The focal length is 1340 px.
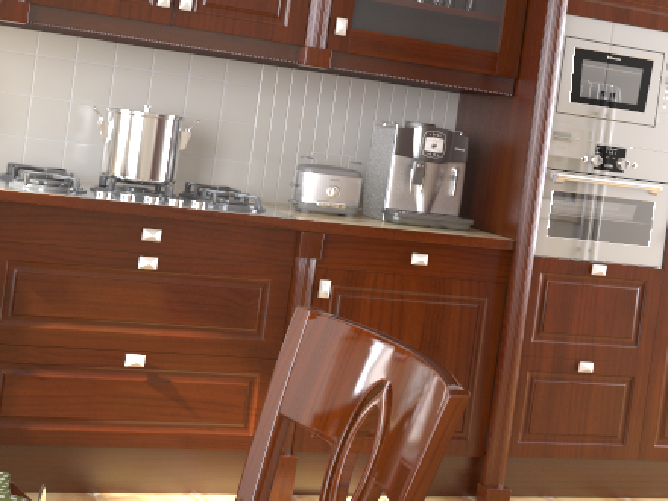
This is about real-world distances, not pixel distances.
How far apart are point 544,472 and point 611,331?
0.50m

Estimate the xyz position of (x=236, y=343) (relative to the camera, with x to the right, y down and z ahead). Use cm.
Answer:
(-27, 26, 389)

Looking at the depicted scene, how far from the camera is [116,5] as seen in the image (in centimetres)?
379

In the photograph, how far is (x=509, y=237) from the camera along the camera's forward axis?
4.16 metres

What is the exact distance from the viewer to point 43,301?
3714 millimetres

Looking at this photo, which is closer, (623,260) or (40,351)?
(40,351)

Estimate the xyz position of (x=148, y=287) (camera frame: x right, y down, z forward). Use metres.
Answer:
(-0.51, 0.10, 3.80)

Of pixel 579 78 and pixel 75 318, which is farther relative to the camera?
pixel 579 78

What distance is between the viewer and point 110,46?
13.9ft

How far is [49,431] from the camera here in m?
3.77

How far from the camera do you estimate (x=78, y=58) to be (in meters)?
4.23

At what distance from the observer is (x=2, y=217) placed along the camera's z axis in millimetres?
3655

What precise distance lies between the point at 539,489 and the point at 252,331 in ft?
3.59

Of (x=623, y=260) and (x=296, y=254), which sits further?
(x=623, y=260)

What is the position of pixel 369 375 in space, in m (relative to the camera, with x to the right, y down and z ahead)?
(0.03, 0.10, 1.04)

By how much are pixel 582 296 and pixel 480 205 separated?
1.49ft

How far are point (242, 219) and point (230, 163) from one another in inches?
25.3

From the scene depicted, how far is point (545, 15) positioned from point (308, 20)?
0.72 metres

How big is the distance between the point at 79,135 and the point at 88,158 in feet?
0.25

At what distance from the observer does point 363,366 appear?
1053 millimetres

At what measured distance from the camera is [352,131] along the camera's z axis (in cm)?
452
